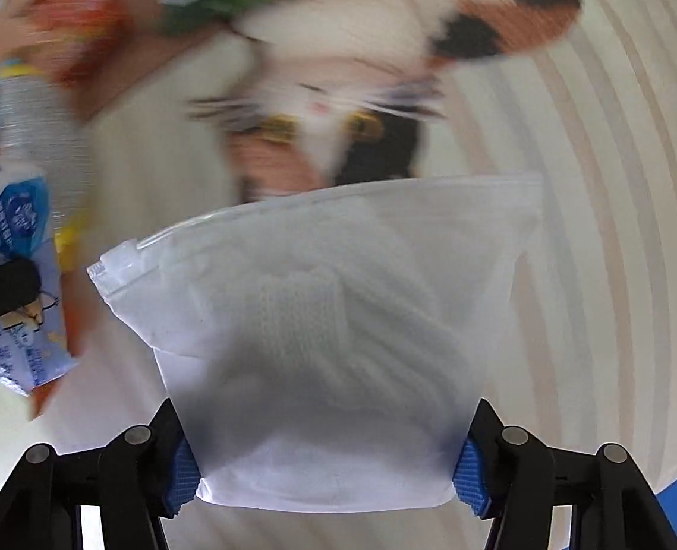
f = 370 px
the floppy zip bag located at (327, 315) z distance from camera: 8 centimetres
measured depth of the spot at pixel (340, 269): 8 centimetres
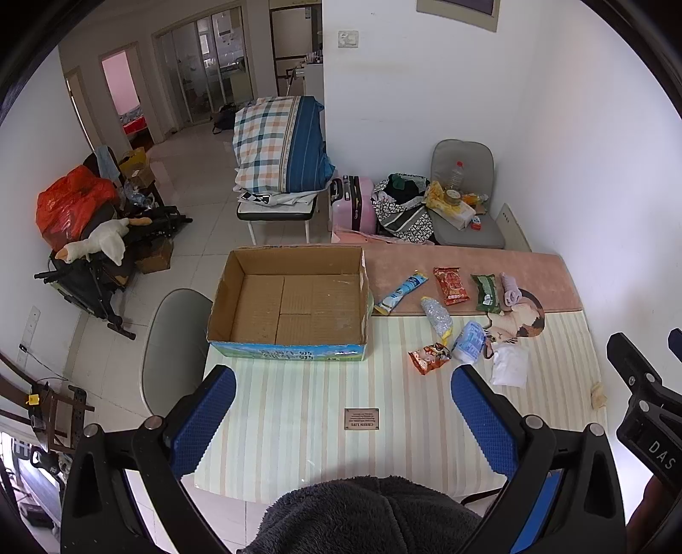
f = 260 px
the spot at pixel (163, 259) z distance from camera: 158 centimetres
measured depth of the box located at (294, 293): 67 centimetres
